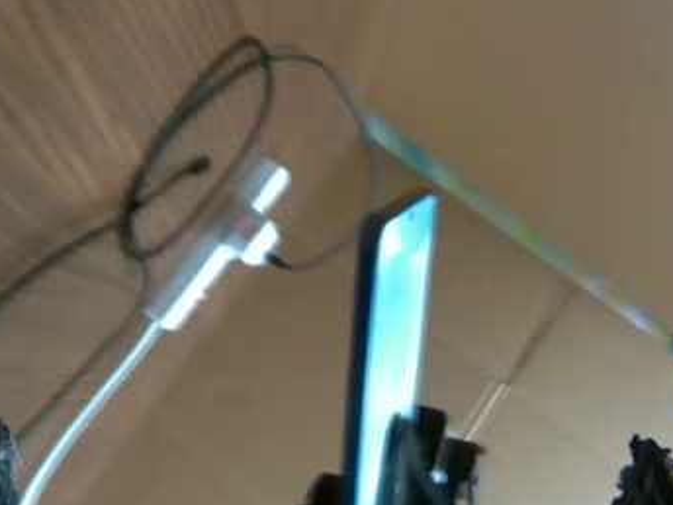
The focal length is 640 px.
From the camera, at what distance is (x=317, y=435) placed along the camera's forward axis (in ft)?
3.345

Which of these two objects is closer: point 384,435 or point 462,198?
point 384,435

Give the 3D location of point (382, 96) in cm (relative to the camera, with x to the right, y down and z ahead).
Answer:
(7.0, -23.9, 98.2)

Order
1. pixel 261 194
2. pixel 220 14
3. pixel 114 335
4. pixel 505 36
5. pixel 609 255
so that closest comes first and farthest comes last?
pixel 220 14 < pixel 114 335 < pixel 261 194 < pixel 505 36 < pixel 609 255

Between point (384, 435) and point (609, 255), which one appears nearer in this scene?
point (384, 435)

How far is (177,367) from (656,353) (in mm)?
814

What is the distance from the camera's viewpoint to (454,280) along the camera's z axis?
1.101m

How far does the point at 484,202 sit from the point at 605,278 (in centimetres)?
23.7

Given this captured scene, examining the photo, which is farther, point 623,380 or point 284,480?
point 623,380

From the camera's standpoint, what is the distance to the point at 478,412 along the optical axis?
3.464 ft

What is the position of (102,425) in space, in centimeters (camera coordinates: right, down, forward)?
(-29.1, 21.5, 78.3)

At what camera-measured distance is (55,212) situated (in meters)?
0.357

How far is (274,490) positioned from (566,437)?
0.489 m

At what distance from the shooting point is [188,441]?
3.271 ft

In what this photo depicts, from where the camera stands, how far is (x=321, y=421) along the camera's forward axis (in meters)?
1.025

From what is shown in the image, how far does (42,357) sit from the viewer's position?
0.475 metres

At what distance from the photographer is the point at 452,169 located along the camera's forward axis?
105.3 centimetres

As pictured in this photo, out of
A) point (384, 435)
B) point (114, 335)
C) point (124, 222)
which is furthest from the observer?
point (114, 335)

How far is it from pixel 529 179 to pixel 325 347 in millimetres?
416

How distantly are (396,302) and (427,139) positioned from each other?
80.5cm

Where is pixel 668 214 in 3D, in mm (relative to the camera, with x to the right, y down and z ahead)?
(418, -48, 807)

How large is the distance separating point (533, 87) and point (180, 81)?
1.612 feet

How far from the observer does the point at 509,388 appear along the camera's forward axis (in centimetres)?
107.1
